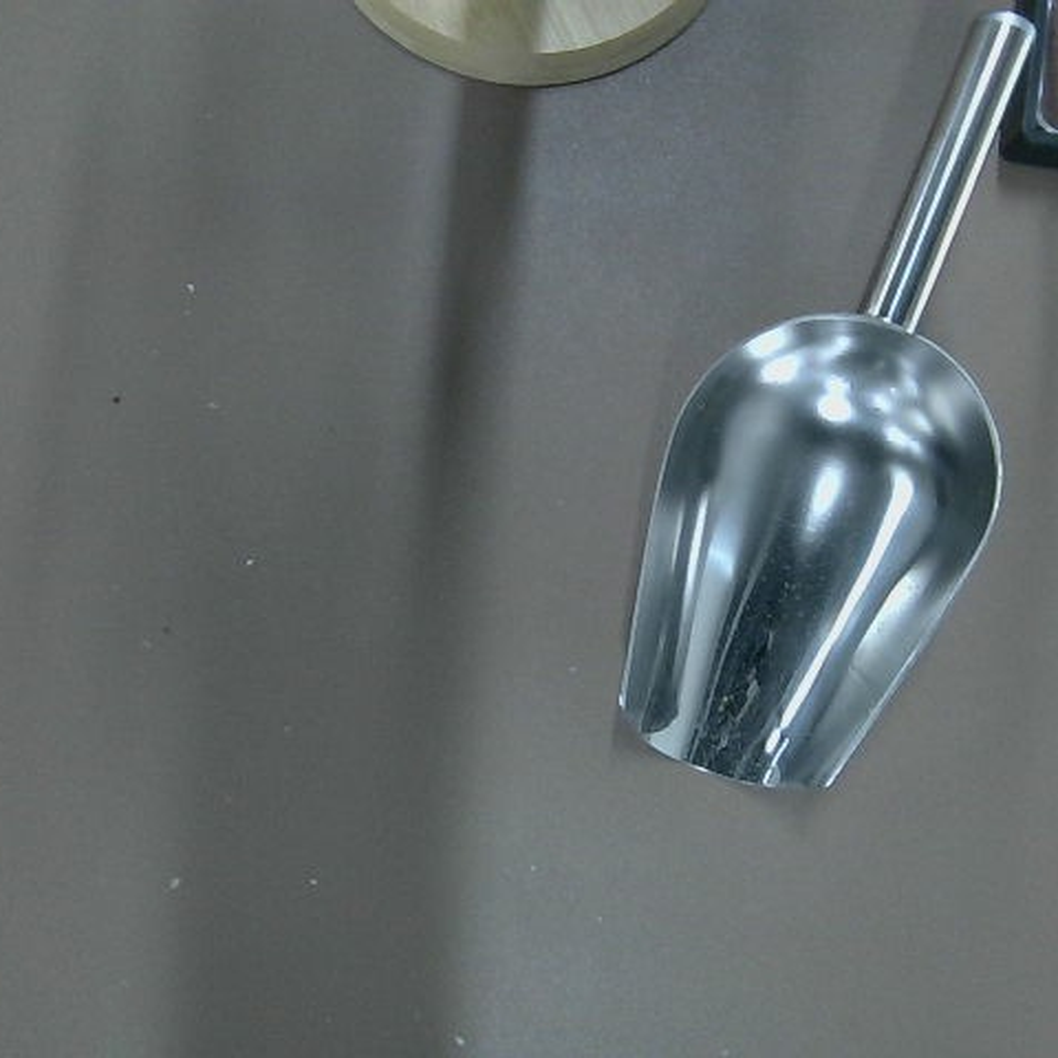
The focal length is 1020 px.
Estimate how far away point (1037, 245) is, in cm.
34.8
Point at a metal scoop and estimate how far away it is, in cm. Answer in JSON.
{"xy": [829, 490], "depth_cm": 30.7}
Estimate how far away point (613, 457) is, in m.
0.339
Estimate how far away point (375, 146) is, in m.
0.340
